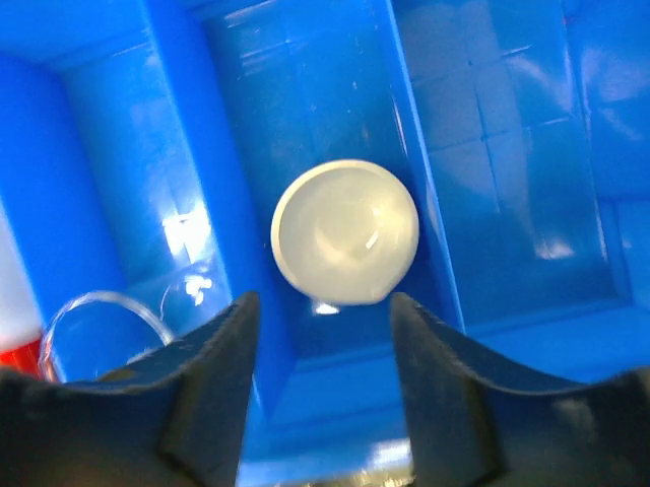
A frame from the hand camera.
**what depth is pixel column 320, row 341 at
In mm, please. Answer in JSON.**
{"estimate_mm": 209}

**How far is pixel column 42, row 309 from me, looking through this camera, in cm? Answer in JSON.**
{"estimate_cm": 16.5}

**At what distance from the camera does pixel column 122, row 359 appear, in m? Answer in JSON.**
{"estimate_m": 0.196}

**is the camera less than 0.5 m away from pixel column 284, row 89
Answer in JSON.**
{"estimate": true}

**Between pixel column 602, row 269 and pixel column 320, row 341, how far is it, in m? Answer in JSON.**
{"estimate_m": 0.144}

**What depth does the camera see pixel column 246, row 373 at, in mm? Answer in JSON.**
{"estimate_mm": 124}

